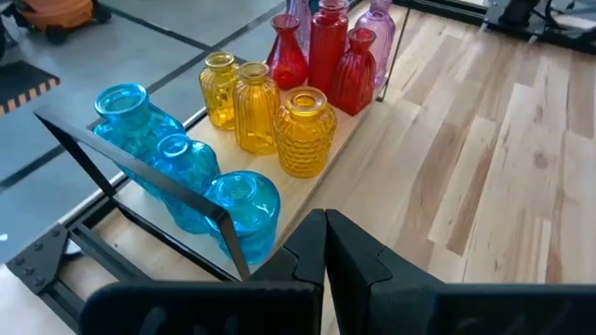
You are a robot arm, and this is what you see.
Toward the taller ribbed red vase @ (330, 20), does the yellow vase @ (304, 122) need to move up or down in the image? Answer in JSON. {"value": "up"}
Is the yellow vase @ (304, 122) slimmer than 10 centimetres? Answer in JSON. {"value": true}
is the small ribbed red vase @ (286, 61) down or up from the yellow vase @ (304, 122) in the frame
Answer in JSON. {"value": "up"}
